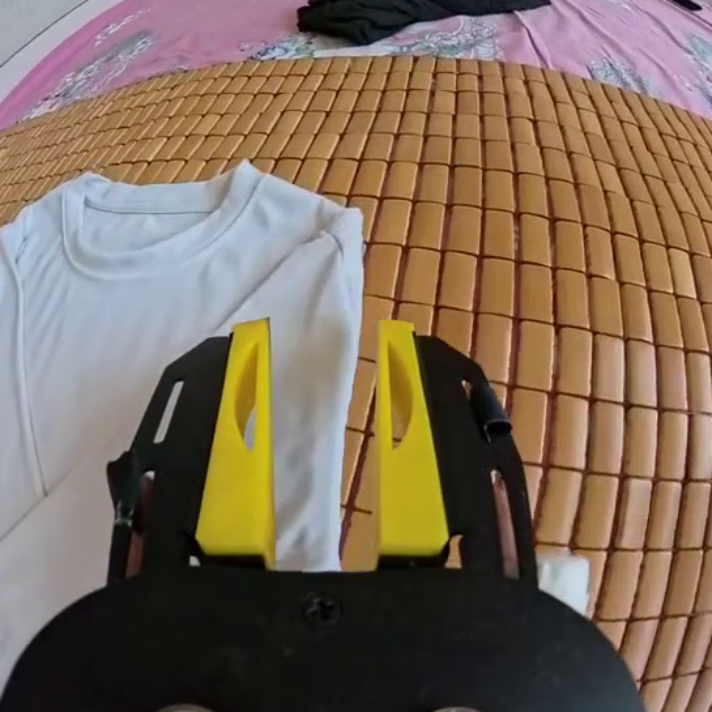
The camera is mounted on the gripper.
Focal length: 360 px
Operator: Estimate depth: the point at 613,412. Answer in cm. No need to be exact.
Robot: 19cm
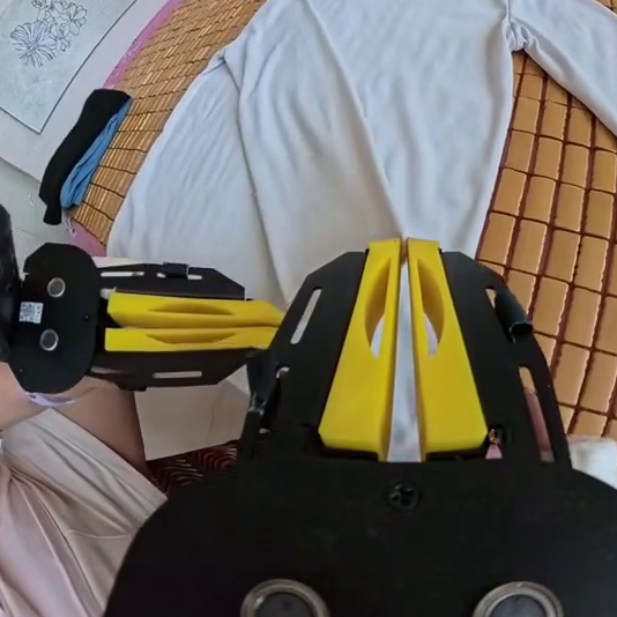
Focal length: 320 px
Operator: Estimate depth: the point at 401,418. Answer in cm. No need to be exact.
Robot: 23cm
